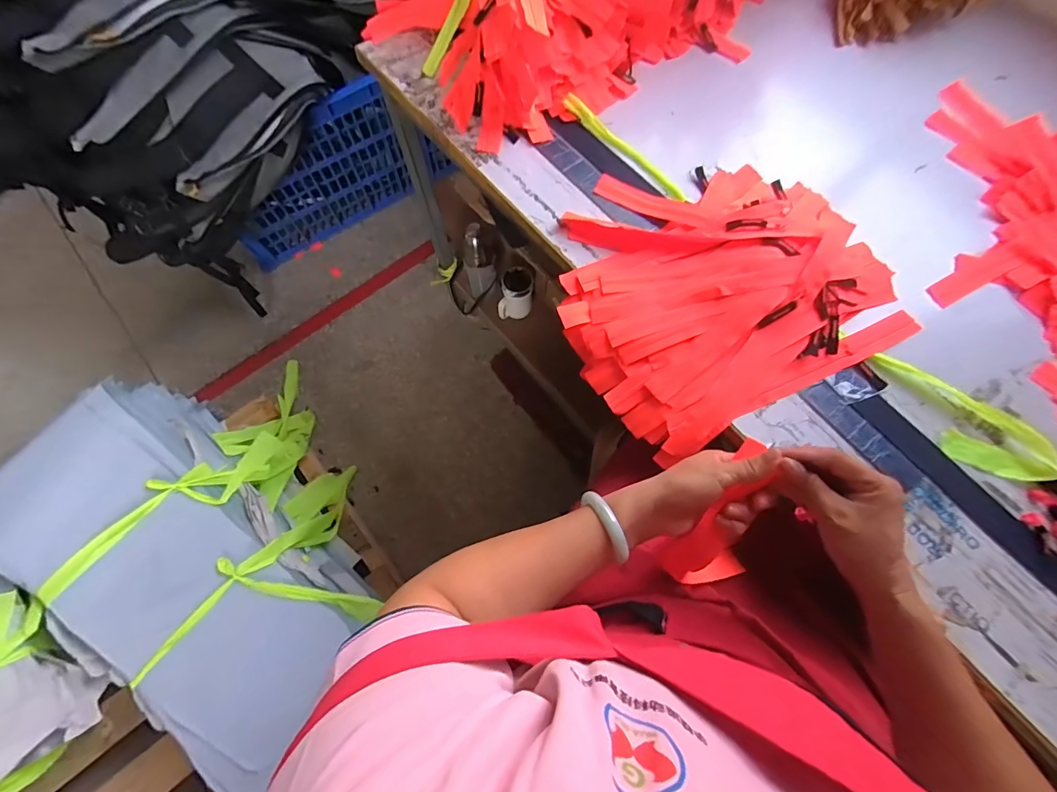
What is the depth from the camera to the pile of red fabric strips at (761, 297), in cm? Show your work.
Edge pixels: (583, 370), (853, 224)
Physical size across the view: about 38.9 cm
Apparent size = sqrt((853 - 583)^2 + (370 - 224)^2) = 307 px
Focal length: about 440 px
Depth = focal length * physical size / apparent size = 440 * 38.9 / 307 = 55.8 cm
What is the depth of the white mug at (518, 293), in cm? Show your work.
Edge pixels: (519, 266), (513, 320)
Physical size across the view: about 13.9 cm
Apparent size = sqrt((519 - 513)^2 + (320 - 266)^2) = 54 px
Depth = focal length * physical size / apparent size = 440 * 13.9 / 54 = 113.3 cm
